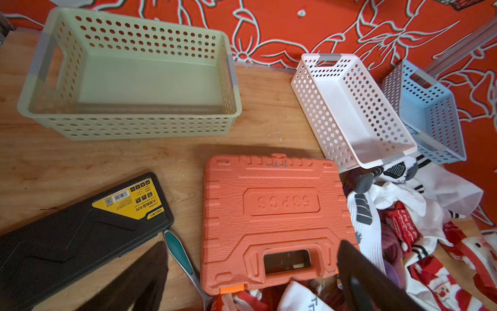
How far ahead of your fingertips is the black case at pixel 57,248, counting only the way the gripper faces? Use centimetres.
8.2 cm
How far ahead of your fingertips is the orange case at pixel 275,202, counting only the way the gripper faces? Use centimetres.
16.2 cm
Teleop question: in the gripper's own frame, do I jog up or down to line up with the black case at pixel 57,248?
down
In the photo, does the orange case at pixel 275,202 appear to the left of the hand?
nope
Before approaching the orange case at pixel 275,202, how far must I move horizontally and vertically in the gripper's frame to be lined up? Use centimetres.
right by 4.0 cm, down by 11.7 cm
